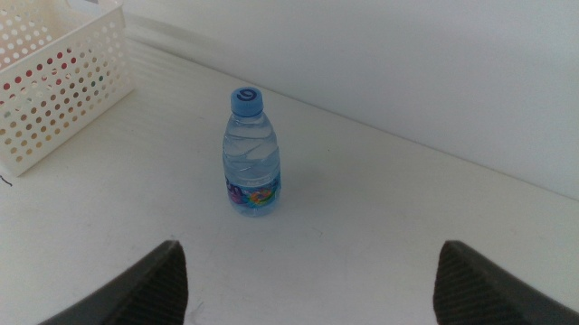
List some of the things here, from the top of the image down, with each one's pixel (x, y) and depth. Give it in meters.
white perforated plastic basket: [63, 63]; 0.536 m
clear plastic water bottle: [251, 152]; 0.430 m

